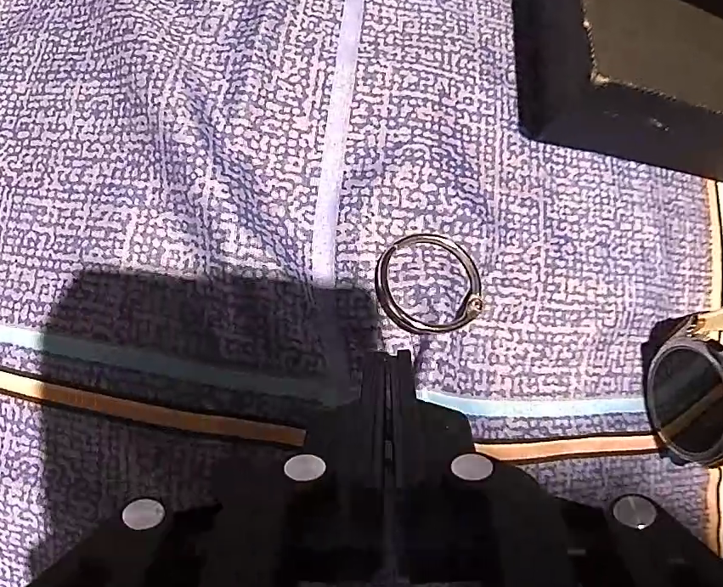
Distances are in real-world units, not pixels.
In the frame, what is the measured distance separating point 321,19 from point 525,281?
0.107 meters

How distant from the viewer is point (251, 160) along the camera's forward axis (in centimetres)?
14.3

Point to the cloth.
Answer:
(187, 67)

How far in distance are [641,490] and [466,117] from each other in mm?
135

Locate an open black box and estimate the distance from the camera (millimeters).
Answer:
[714,42], 181 millimeters

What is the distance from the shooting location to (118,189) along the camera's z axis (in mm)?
137

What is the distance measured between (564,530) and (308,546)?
0.124 feet

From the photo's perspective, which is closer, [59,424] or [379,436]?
[379,436]

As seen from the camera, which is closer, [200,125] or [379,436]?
[379,436]

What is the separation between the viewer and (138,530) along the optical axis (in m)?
0.068

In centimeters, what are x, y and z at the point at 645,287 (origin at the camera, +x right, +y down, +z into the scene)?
(9.5, 0.0, 15.7)

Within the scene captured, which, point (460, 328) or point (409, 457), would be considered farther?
point (460, 328)

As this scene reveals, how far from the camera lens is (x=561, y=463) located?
142 millimetres

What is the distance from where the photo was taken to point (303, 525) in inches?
2.98

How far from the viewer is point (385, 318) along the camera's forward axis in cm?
14.2

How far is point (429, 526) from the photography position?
0.251 ft

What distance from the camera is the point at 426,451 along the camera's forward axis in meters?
0.091

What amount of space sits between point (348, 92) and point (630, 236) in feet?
0.348

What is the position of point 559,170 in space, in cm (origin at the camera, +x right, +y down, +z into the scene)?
(6.6, -4.0, 16.2)

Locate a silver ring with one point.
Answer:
(429, 284)
